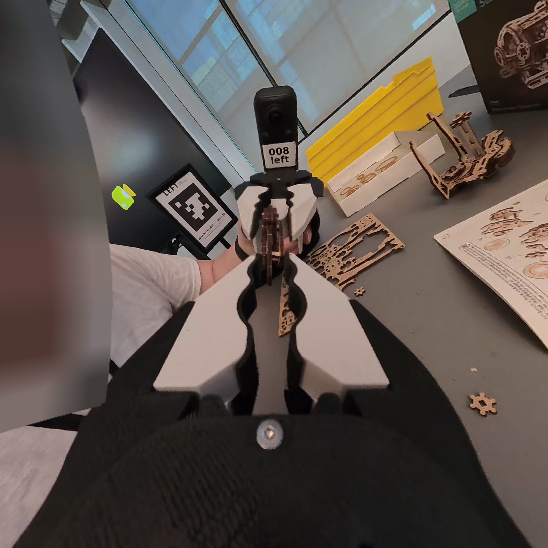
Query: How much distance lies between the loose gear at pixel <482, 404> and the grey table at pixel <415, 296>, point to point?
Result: Approximately 3.7 inches.
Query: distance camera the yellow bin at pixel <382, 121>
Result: Approximately 19.1 inches.
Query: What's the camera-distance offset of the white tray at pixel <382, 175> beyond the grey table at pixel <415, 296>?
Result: Approximately 6.5 inches.
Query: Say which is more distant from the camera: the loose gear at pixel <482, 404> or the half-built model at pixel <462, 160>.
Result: The half-built model.
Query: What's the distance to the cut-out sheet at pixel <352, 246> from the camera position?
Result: Approximately 13.1 inches.
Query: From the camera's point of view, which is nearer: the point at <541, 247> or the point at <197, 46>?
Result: The point at <541, 247>.
